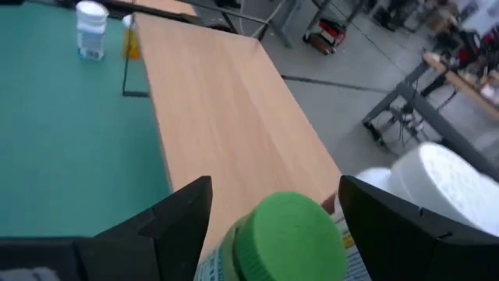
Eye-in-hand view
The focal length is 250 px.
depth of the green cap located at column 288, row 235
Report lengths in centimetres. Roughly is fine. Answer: about 10 centimeters
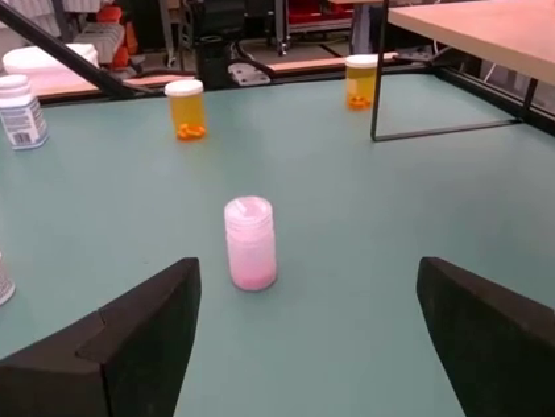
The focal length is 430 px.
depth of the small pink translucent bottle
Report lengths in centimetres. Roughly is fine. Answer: about 28 centimeters
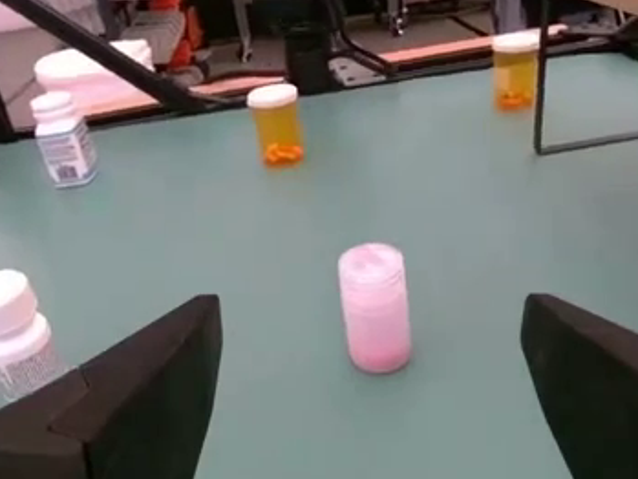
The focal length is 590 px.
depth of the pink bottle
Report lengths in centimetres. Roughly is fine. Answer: about 28 centimeters
